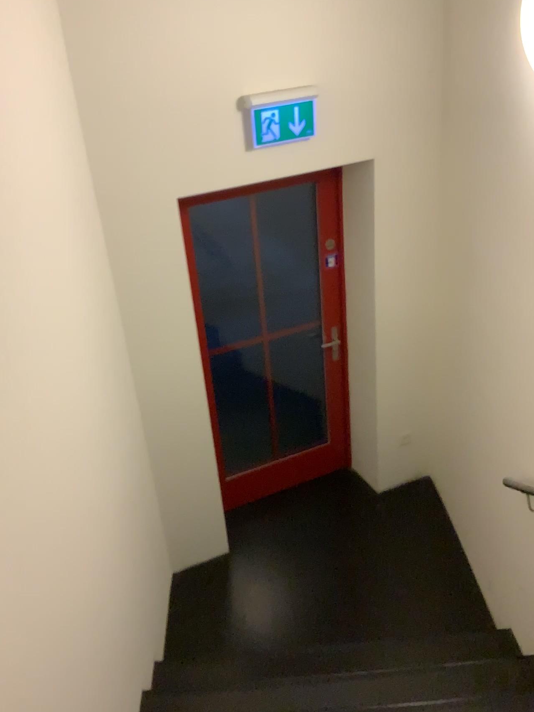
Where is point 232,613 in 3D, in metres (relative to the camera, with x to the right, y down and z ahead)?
(-0.18, 1.35, 3.57)

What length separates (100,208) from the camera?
9.36ft

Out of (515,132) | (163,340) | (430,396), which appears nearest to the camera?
(515,132)

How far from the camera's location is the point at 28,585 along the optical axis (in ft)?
5.54

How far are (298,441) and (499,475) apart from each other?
6.08ft

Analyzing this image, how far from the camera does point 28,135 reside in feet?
6.51

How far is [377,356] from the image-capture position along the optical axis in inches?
156

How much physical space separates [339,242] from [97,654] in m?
2.34

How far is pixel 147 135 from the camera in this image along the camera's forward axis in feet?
9.26

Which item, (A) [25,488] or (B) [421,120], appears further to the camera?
(B) [421,120]

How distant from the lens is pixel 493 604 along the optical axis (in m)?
3.28

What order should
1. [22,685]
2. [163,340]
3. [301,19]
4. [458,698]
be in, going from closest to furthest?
1. [22,685]
2. [458,698]
3. [301,19]
4. [163,340]

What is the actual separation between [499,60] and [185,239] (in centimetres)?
149

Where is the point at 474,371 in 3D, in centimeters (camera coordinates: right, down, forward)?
(98, 7, 321)

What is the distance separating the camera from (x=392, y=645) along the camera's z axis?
313 cm

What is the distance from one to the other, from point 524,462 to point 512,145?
122 cm

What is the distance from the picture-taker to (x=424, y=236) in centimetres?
362

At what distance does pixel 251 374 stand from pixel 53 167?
2241 mm

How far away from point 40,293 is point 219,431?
249 centimetres

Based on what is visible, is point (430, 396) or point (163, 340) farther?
point (430, 396)

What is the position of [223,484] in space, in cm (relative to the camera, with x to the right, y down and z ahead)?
(-27, 79, 418)

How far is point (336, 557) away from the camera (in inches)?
152

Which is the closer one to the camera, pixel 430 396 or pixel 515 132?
pixel 515 132
